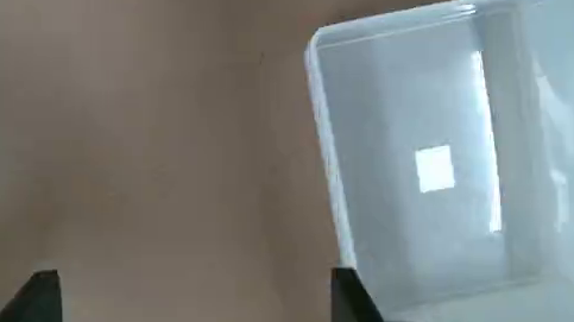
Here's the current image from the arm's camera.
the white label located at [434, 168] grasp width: 4 cm.
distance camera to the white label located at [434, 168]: 48 cm.
